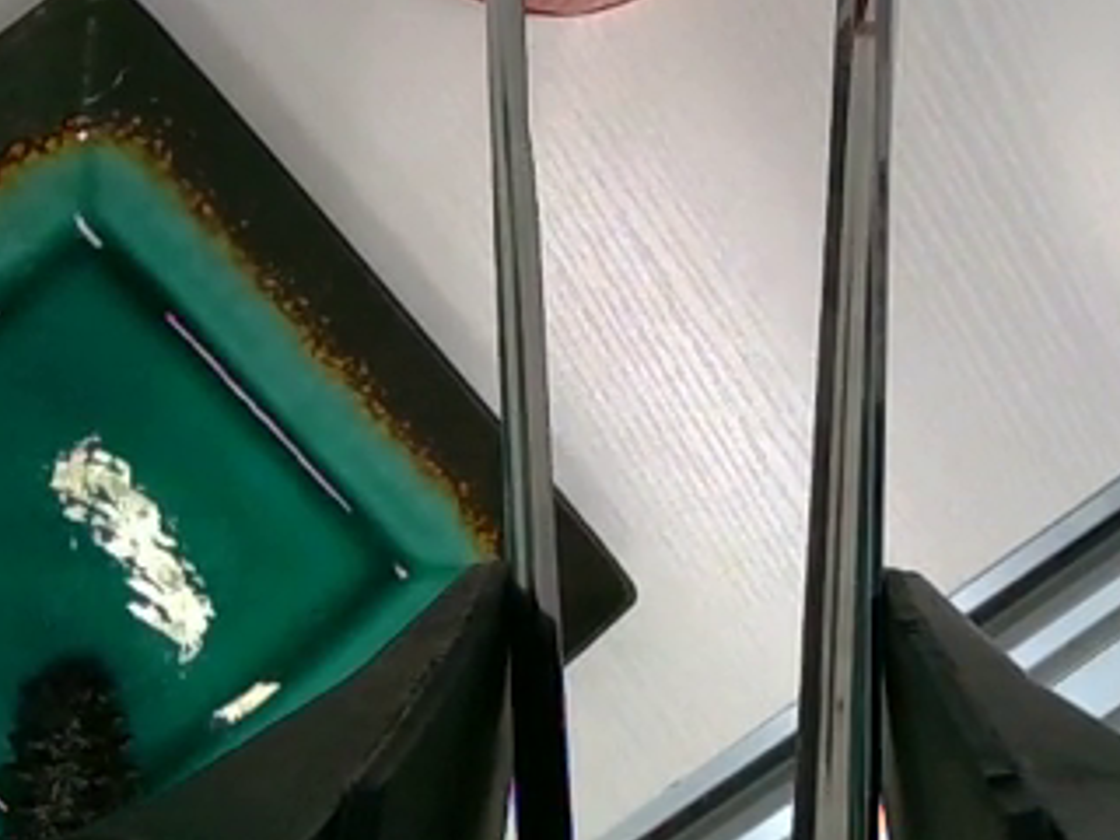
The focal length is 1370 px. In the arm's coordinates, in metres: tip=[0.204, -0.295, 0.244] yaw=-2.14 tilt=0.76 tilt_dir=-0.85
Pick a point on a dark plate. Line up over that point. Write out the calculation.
Dark plate: at (54, 386)
Going straight down, the gripper lands at: (498, 375)
Gap right in the picture ≈ -0.110 m
Gap up in the picture ≈ 0.000 m
Picture right, in the arm's axes = (cos(yaw), sin(yaw)) = (cos(-2.14), sin(-2.14)) = (-0.539, -0.842)
Picture up, in the arm's axes = (-sin(yaw), cos(yaw)) = (0.842, -0.539)
Move = gap right * picture right + gap up * picture up = -0.110 * (-0.539, -0.842) + 0.000 * (0.842, -0.539) = (0.059, 0.093) m
Goal = tip + move = (0.204, -0.295) + (0.059, 0.093) = (0.263, -0.202) m
Length of the move = sqrt(0.059^2 + 0.093^2) = 0.110 m
Already lined up (within 0.02 m)? 0.110 >= 0.02, so no
